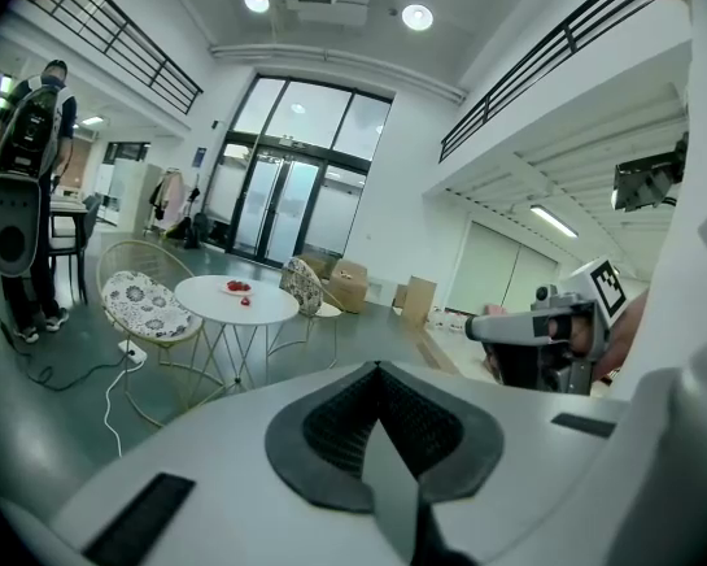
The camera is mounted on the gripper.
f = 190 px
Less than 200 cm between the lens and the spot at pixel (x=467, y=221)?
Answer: No
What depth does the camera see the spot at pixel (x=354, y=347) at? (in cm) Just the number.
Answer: 208
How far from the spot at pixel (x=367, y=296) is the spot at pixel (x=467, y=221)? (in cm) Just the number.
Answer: 270
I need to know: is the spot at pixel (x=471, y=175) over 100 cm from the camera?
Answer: Yes
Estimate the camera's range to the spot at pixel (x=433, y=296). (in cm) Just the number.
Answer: 390
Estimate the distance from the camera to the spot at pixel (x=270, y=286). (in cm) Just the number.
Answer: 98
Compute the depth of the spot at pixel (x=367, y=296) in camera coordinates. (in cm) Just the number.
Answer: 384
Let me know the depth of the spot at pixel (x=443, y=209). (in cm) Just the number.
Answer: 365
